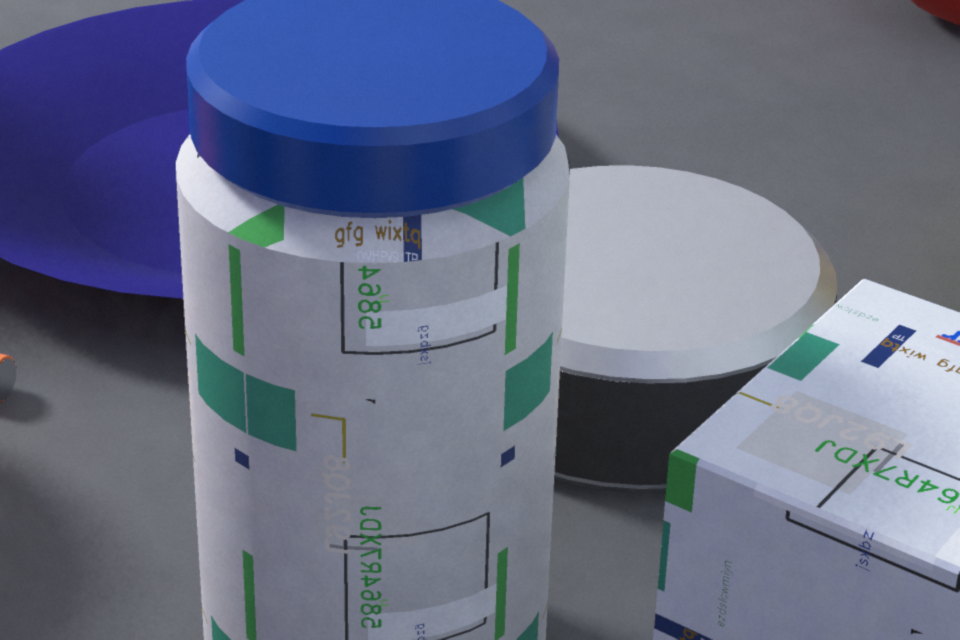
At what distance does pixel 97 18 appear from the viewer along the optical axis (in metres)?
0.586

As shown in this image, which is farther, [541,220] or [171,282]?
[171,282]

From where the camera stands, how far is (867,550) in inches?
12.07

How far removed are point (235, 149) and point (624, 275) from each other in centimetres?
14.9

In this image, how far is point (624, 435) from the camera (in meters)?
0.431

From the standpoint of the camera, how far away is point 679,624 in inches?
13.23

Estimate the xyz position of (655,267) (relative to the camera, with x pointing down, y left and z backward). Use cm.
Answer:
(-1.1, -3.7, -45.1)

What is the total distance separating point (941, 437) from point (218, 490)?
0.116 metres

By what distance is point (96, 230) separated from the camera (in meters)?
0.520

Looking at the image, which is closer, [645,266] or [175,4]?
[645,266]

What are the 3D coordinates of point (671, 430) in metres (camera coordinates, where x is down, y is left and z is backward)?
(0.022, -0.038, -0.430)

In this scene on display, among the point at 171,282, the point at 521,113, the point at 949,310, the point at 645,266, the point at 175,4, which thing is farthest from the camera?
the point at 175,4

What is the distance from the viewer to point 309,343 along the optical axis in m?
0.323

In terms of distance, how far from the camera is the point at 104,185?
0.539 metres

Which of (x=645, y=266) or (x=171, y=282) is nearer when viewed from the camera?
(x=645, y=266)

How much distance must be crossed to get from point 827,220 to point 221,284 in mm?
249

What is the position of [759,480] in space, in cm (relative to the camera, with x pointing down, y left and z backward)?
(2.4, -4.1, -31.5)

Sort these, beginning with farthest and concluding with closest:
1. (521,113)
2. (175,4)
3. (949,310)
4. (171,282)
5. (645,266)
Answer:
1. (175,4)
2. (171,282)
3. (645,266)
4. (949,310)
5. (521,113)

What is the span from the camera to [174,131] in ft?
1.851

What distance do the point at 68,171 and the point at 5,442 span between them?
0.367ft

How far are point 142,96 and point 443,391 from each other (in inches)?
10.56

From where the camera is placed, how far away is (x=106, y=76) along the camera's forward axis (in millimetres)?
574

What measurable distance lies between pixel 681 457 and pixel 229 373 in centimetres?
7.2
